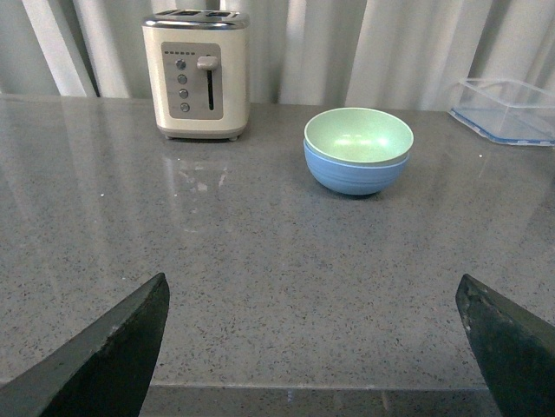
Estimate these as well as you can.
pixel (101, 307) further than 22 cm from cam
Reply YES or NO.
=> YES.
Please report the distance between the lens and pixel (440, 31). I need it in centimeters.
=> Depth: 70.3 cm.
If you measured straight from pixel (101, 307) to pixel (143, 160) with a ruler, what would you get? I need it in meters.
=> About 0.290 m, straight-line.
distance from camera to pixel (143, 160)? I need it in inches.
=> 20.2 in from the camera.
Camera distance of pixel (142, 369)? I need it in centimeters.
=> The camera is 8.4 cm from pixel (142, 369).
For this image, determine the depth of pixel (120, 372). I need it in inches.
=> Depth: 2.9 in.
